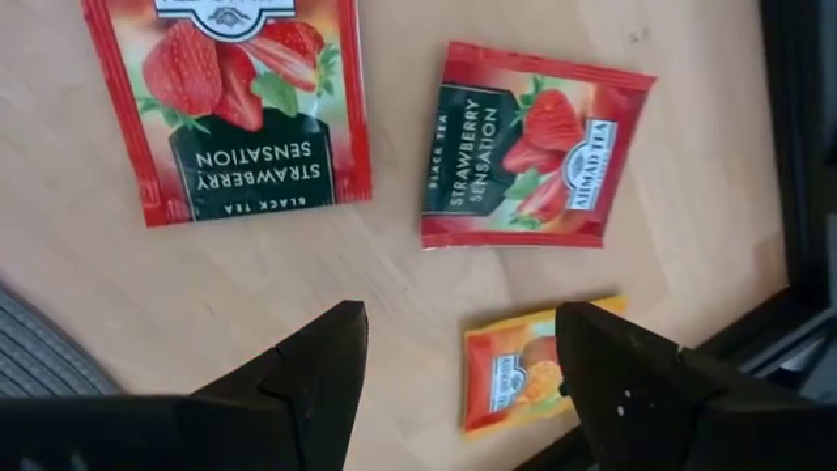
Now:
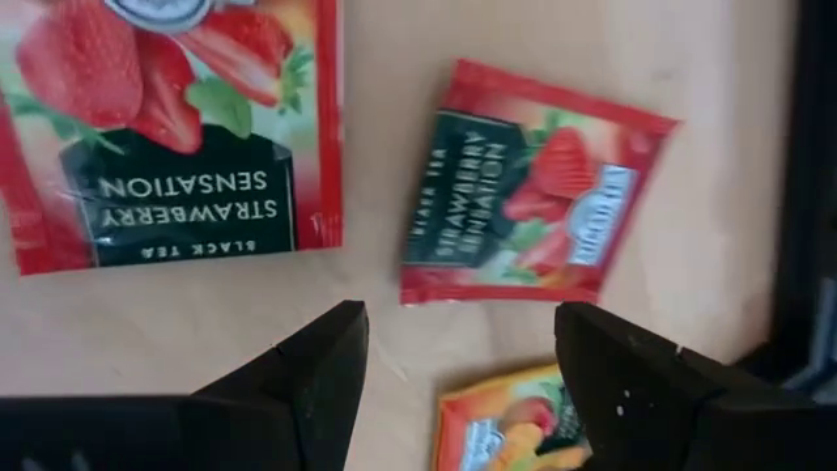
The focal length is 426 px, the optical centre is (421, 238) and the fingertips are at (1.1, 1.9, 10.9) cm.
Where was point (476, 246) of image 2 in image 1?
[483, 196]
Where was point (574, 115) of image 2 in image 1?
[556, 79]
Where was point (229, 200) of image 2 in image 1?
[284, 165]
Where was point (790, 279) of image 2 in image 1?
[800, 219]
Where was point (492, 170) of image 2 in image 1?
[488, 130]
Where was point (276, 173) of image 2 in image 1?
[318, 142]
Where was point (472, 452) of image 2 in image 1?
[499, 386]
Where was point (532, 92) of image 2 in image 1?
[517, 63]
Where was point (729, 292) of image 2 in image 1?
[736, 235]
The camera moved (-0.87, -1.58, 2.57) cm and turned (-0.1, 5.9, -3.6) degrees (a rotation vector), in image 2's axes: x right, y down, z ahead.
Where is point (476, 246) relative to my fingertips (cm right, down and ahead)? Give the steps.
Match in image 1: (483, 196)
Lens distortion: small
With the camera's turn undone = (483, 196) rotated by (0.1, -5.9, 3.6) degrees = (441, 198)
Disparity in y = 198 - 246 = -48 px
Pixels from centre = 198 - 238 = -40 px
Depth = (focal length × move down - pixels from centre × move ahead) / disparity = (426 × (-1.58) - (-40) × 2.57) / (-48) = (-673.08 - (-102.8)) / (-48) = -570.28 / (-48) = 11.9 cm
Right of the camera = (x - centre x) × depth / focal length = (476 - 421) × 11.9 / 426 = 1.5 cm
Down from the camera = (y - centre y) × depth / focal length = (246 - 238) × 11.9 / 426 = 0.2 cm
From the fingertips = (right, down, depth) - fingertips = (1.5, 0.2, 11.9) - (1.1, 1.9, 10.9) = (0.4, -1.7, 1.0) cm
Between the fingers? maybe
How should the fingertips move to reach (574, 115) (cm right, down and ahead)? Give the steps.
Match in image 1: (556, 79)
Lens distortion: small
With the camera's turn undone = (556, 79) rotated by (0.1, -5.9, 3.6) degrees = (519, 90)
Disparity in x = 519 - 574 = -55 px
Pixels from centre = 519 - 421 = 98 px
Depth = (focal length × move right - pixels from centre × move ahead) / disparity = (426 × (-0.87) - 98 × 2.57) / (-55) = (-370.62 - 251.86) / (-55) = -622.48 / (-55) = 11.3 cm
Right of the camera = (x - centre x) × depth / focal length = (574 - 421) × 11.3 / 426 = 4.1 cm
Down from the camera = (y - centre y) × depth / focal length = (115 - 238) × 11.3 / 426 = -3.3 cm
From the fingertips = (right, down, depth) - fingertips = (4.1, -3.3, 11.3) - (1.1, 1.9, 10.9) = (3.0, -5.2, 0.4) cm
Between the fingers? no
